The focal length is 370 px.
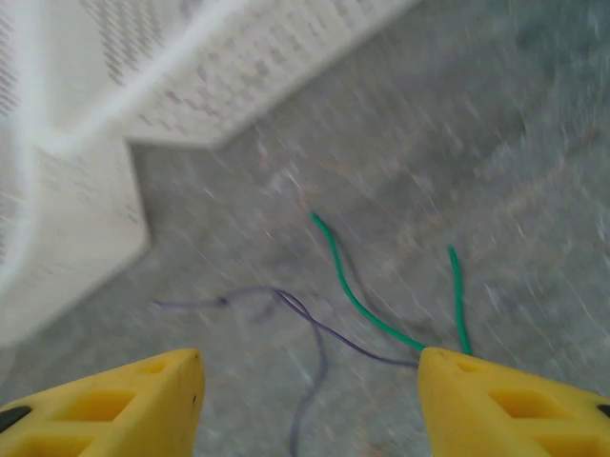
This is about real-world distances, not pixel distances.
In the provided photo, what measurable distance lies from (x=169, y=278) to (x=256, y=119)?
13.4cm

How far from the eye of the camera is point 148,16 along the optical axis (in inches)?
12.26

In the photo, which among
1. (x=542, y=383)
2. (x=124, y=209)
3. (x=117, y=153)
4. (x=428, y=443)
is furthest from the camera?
(x=117, y=153)

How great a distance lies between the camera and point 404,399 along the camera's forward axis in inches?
7.20

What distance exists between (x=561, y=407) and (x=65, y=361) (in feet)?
1.24

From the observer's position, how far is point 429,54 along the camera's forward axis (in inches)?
8.23

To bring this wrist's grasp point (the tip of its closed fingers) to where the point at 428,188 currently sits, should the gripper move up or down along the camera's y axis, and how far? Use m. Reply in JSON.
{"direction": "up", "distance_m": 0.055}

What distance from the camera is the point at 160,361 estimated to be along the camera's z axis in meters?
0.08

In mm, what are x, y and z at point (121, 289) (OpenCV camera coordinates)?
(-154, 53, 304)

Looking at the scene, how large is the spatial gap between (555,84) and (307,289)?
0.16 m

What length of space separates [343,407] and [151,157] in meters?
0.25

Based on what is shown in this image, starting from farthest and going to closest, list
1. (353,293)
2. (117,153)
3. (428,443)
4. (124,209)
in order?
(117,153), (124,209), (353,293), (428,443)

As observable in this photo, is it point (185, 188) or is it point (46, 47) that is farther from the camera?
point (185, 188)

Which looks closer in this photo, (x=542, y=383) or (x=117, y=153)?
(x=542, y=383)

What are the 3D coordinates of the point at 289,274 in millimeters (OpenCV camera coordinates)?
(-12, 30, 228)

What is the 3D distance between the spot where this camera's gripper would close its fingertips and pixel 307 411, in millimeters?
132

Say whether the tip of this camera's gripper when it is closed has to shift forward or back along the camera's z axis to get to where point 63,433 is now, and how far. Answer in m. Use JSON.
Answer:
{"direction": "back", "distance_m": 0.035}

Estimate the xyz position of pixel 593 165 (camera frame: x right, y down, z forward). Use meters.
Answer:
(0.125, -0.027, 0.162)

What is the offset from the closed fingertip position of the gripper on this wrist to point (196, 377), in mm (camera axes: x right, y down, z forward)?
(-28, 2, -4)

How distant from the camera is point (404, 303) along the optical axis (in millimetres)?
191

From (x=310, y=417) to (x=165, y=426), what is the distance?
152 mm

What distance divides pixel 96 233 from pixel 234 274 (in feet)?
0.31

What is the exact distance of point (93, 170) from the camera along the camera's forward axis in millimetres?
258

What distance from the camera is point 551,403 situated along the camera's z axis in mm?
66

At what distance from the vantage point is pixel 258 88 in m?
0.22

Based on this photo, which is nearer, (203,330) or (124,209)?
(203,330)

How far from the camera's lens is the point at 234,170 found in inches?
10.46
